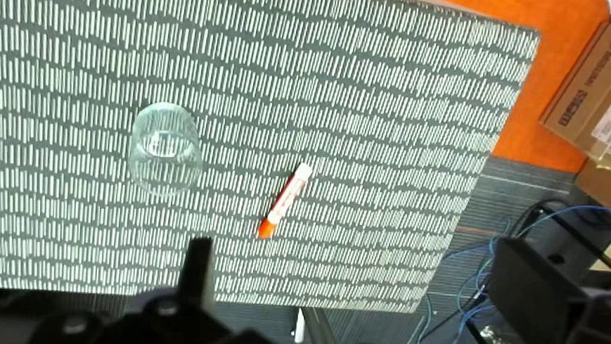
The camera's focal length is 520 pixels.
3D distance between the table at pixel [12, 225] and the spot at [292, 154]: 376 mm
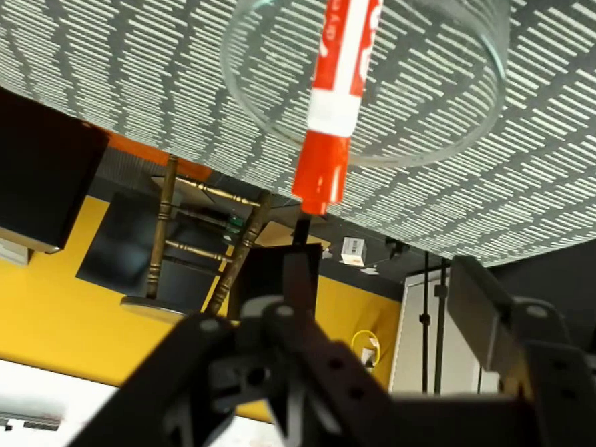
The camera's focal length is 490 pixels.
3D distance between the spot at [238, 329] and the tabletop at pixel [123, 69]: 247 mm
